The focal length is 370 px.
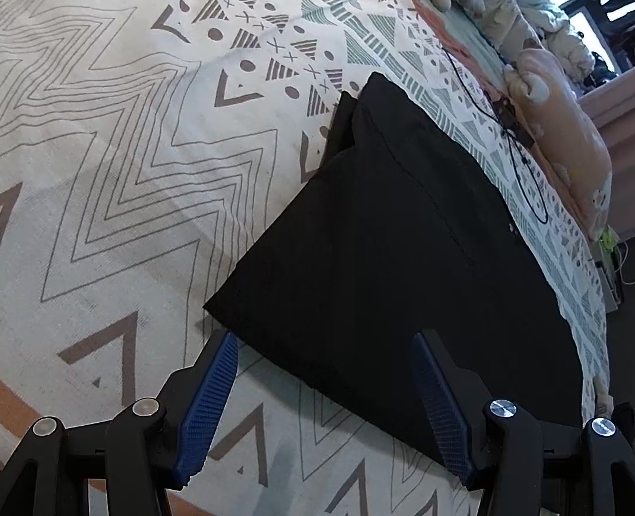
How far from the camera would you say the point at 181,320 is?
0.538 feet

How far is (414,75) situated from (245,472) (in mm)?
542

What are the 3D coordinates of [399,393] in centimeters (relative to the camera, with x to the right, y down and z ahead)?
(5.1, 8.6, 21.6)

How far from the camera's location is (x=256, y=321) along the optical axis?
0.173m

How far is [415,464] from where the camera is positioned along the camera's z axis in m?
0.225

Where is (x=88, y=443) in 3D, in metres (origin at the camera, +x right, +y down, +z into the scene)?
(-0.052, 0.043, 0.064)

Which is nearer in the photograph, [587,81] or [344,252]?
[344,252]

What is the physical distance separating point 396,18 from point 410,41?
48 mm

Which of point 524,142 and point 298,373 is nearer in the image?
point 298,373

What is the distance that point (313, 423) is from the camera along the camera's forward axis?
0.632 ft

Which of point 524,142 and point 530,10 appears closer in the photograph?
point 524,142

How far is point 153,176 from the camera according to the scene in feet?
0.565

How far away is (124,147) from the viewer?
0.537ft

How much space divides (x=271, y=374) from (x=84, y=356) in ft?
0.320

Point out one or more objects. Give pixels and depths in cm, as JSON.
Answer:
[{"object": "patterned bedspread", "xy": [81, 113], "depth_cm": 15.2}, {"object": "black garment", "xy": [395, 243], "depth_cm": 26.9}]

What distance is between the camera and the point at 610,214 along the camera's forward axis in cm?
150.5

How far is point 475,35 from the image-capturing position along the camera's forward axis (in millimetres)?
1044

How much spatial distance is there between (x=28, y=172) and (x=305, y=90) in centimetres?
23.0
